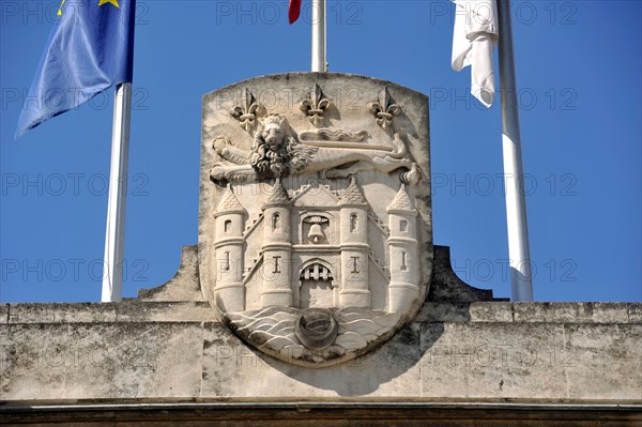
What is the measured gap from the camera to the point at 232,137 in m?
20.5

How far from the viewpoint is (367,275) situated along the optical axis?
19.7 metres

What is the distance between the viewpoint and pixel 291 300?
19500 millimetres

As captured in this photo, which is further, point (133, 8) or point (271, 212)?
point (133, 8)

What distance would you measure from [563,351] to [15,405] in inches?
265

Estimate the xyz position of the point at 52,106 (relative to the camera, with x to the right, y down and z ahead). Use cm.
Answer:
(-410, -164, 2431)

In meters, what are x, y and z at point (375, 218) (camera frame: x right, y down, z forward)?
(0.68, 0.07, 20.02)

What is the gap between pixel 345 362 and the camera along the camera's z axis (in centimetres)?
1945

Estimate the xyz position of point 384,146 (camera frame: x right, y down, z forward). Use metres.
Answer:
(0.82, -0.87, 20.42)

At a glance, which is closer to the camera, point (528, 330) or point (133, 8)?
point (528, 330)

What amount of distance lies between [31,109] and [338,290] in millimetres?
7093

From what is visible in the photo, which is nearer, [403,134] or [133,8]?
[403,134]

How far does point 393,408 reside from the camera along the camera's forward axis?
19.1m

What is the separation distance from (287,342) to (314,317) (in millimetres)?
456

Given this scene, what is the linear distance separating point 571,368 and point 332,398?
299 centimetres

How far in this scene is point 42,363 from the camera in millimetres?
19516

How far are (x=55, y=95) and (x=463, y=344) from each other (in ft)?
27.1

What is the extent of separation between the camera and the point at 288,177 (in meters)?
20.2

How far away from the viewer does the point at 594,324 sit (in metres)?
19.8

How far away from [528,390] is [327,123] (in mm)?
4264

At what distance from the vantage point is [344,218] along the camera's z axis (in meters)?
19.9
